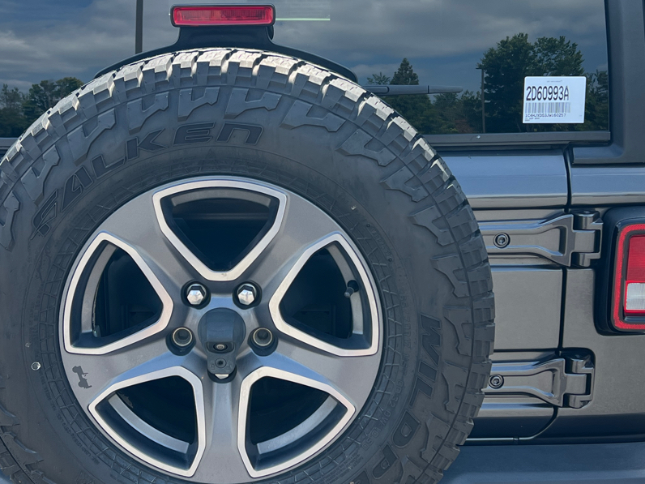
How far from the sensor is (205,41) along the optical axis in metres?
2.03

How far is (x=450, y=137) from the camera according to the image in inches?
83.1

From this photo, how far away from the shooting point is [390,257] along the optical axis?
1727 millimetres

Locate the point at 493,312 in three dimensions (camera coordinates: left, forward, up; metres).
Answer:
(-0.32, 1.78, -0.13)

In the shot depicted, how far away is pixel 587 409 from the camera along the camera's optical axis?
2.21 meters

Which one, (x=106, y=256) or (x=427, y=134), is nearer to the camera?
(x=106, y=256)

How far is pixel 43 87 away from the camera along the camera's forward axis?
2.04 m

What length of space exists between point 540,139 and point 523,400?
0.60 meters

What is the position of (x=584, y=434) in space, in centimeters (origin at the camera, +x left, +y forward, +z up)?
(-61, 224, -45)

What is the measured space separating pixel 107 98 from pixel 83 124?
0.22ft

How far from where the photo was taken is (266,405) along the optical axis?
78.9 inches

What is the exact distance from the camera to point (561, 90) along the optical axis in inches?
83.8

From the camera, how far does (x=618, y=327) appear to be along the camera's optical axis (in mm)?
2111

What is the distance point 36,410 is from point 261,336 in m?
0.46

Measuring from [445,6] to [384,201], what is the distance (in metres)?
0.62

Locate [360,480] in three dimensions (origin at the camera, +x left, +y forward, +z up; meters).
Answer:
(-0.07, 1.80, -0.46)

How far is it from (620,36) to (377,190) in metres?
0.79

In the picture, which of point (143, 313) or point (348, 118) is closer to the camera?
point (348, 118)

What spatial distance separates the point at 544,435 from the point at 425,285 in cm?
70

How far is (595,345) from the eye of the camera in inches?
85.5

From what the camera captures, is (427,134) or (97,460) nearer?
(97,460)
